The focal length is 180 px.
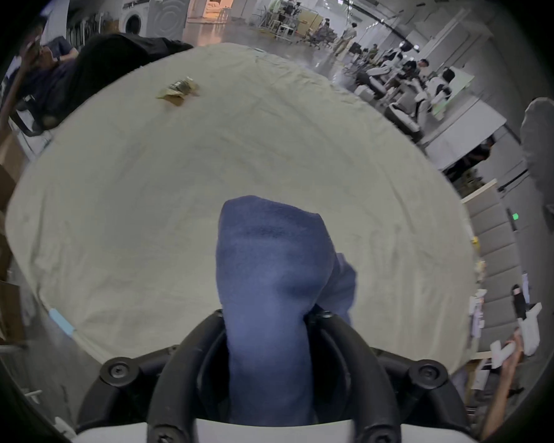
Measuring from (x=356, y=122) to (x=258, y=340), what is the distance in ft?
2.23

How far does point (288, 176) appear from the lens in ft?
1.00

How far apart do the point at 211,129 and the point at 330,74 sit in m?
3.54

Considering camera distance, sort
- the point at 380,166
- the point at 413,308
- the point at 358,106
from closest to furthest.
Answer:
the point at 413,308, the point at 380,166, the point at 358,106

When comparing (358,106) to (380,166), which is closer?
(380,166)

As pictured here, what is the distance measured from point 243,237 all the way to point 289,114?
41.8 centimetres

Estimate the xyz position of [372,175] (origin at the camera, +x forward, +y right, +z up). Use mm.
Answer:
(411, 246, 121)

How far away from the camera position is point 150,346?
131 mm

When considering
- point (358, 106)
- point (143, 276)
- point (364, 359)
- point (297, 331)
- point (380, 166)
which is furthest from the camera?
point (358, 106)

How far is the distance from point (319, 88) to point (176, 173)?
636 millimetres

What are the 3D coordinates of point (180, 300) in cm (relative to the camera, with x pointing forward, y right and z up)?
(16.8, -10.8, -8.8)

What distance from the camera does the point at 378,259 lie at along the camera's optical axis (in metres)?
0.30

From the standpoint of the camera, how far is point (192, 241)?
20.1cm

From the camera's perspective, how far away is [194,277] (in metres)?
0.18

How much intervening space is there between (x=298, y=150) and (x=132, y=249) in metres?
0.33

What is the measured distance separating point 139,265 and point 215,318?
15.3 cm

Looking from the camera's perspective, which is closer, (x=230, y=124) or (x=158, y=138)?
(x=158, y=138)

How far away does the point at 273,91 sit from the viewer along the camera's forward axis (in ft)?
1.41

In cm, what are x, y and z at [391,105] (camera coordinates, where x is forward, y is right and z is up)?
(201.2, 178.8, 182.8)

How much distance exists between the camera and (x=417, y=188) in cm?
52.4

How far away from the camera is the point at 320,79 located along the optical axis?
0.63 m

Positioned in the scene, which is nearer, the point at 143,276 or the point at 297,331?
the point at 297,331

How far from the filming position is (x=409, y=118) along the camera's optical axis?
193.1 cm
